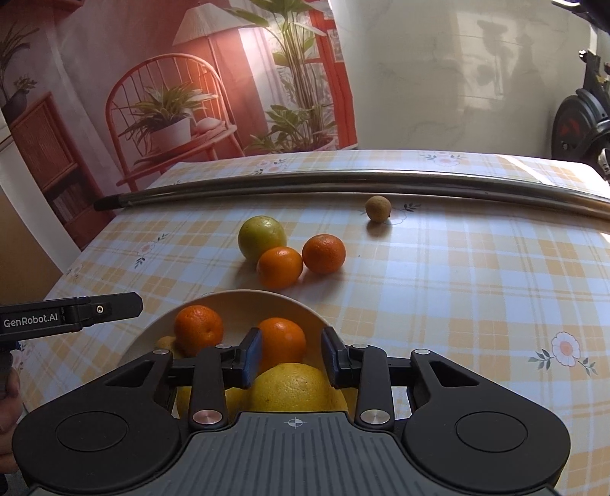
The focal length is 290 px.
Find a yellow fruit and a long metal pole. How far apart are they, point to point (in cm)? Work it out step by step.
Yellow fruit: at (378, 207), depth ≈ 27.1 cm
Long metal pole: at (454, 185), depth ≈ 26.8 cm
Gap in the image plane ≈ 9.8 cm
Depth gap = 27.1 - 26.8 = 0.3 cm
Straight-line distance = sqrt(gap in the image plane^2 + depth gap^2) = sqrt(9.8^2 + 0.3^2) = 9.8 cm
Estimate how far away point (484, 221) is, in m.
0.24
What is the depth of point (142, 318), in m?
0.27
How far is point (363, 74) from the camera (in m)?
1.04
